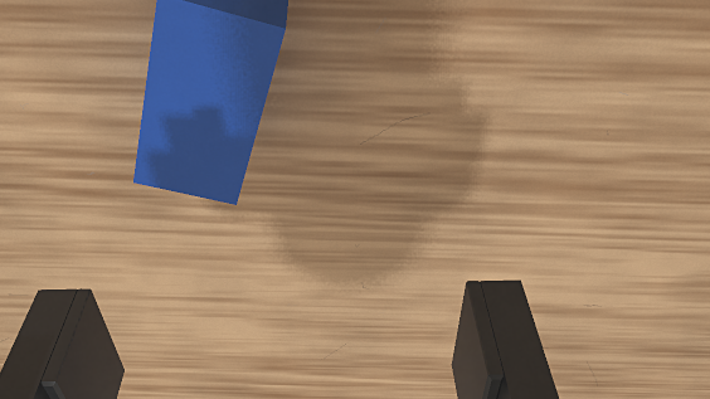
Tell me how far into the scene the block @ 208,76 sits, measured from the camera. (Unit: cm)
19.9 cm

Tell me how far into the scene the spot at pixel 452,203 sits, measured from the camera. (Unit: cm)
28.5 cm

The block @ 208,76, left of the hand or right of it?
left

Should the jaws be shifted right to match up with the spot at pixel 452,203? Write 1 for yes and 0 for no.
1

